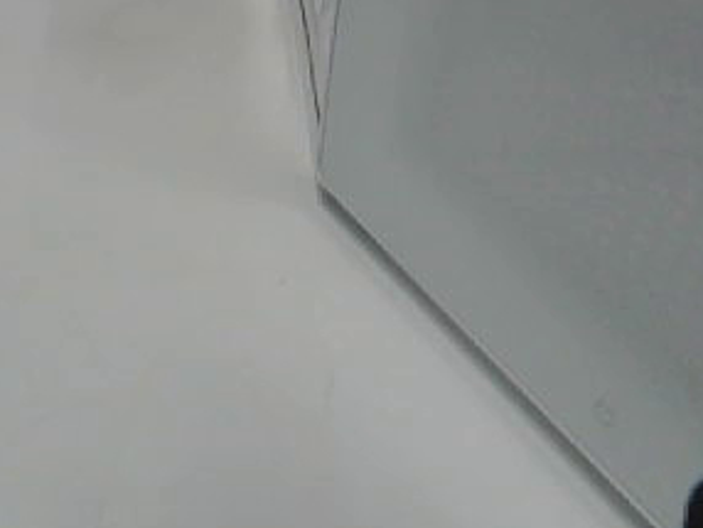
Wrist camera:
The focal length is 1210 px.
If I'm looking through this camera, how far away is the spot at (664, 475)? 43.2 cm
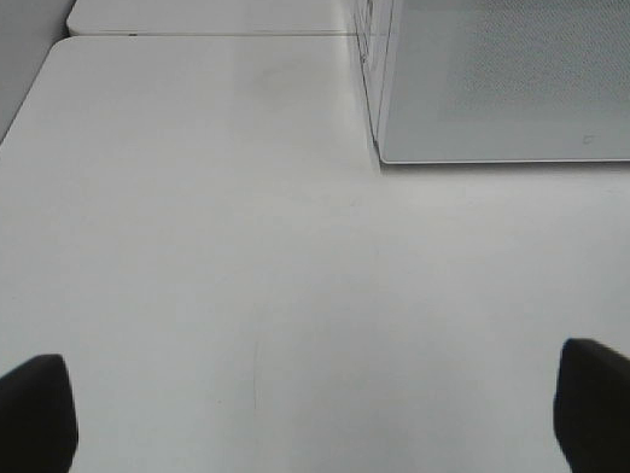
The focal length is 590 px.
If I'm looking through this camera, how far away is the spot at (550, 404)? 39.4 cm
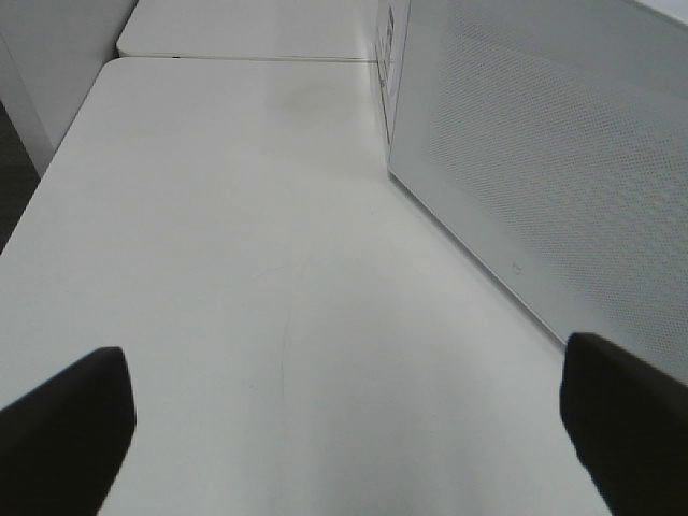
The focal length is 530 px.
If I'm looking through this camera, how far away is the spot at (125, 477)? 34.3 cm
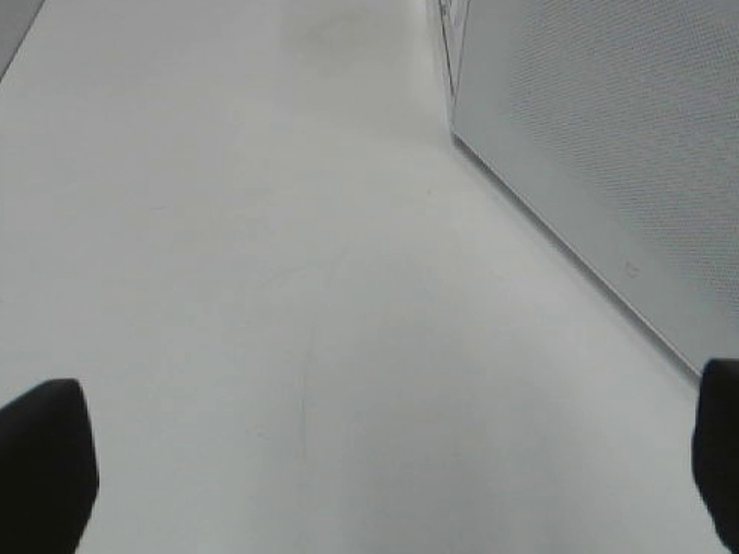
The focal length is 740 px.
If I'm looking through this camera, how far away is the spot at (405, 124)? 55.9 cm
